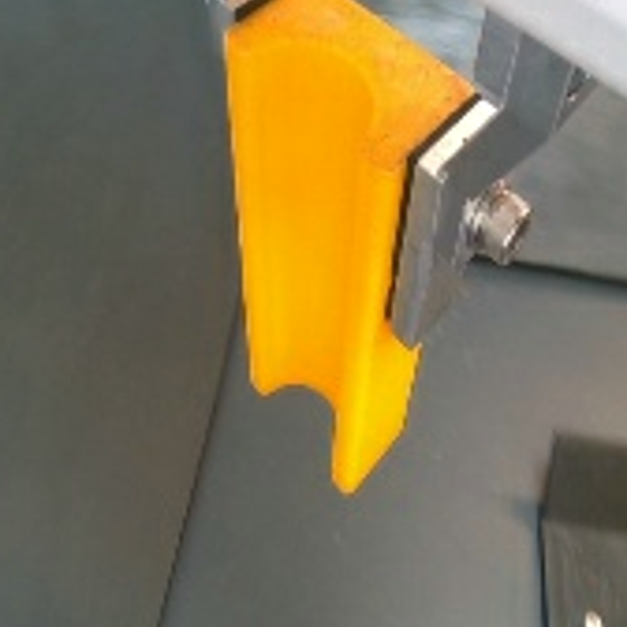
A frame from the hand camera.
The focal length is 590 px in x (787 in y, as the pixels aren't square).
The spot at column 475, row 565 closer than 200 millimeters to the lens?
Nope.
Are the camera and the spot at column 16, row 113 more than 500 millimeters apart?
Nope.
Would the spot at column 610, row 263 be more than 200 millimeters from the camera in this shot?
Yep.
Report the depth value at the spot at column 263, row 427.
374 millimeters.
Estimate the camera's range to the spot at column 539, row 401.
386 millimeters.
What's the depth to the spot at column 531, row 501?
353 millimeters.
